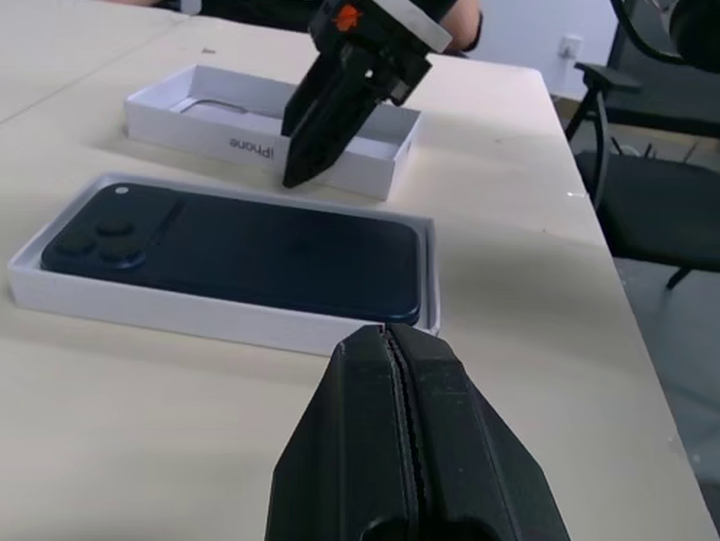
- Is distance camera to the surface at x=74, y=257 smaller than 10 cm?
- No
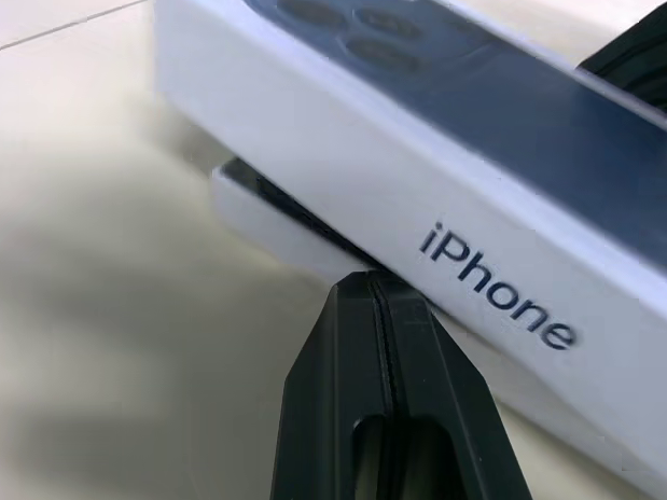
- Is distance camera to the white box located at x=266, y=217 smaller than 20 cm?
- Yes
